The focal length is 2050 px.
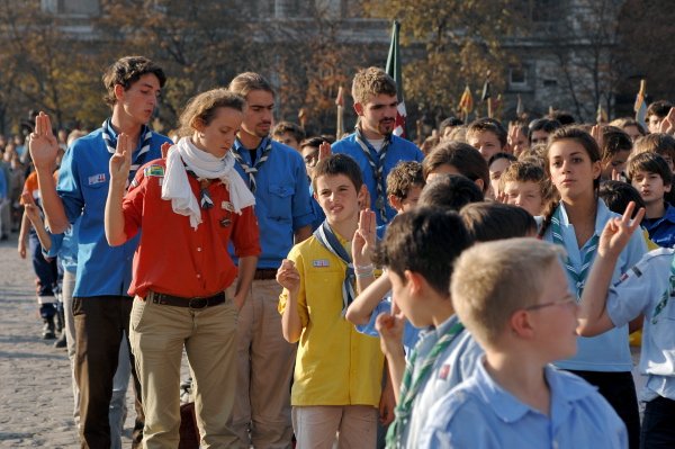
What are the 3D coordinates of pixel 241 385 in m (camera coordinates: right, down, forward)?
(-0.58, 0.97, 12.33)

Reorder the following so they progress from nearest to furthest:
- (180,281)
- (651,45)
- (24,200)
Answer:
(180,281), (24,200), (651,45)

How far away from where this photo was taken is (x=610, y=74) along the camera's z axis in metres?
75.9

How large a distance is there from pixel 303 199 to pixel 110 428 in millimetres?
2122

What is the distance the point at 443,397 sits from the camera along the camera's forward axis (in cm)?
507

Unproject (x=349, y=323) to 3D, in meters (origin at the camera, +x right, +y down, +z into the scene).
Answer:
(0.06, 0.49, 10.16)

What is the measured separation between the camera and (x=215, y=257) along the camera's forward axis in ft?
34.8

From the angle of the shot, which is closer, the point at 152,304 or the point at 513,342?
the point at 513,342

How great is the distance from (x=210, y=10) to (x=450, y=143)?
7062 centimetres

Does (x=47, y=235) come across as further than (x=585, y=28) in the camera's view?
No

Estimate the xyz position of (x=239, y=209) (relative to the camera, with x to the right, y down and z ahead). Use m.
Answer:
(-0.52, -0.08, 10.86)

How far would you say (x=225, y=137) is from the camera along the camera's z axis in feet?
35.0

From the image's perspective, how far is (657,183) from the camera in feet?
39.2

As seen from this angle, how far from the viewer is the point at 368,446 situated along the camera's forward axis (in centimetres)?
1018

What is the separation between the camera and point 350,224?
10485mm

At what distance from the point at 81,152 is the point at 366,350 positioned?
232 centimetres

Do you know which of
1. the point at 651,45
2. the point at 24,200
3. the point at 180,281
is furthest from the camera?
the point at 651,45

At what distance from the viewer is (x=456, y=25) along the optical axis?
244ft

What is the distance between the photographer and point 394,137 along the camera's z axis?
1299 cm

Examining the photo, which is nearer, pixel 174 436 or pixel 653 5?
pixel 174 436

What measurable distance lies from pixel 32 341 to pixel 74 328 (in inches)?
351

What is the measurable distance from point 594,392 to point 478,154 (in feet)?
15.3

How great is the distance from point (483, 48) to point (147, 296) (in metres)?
64.2
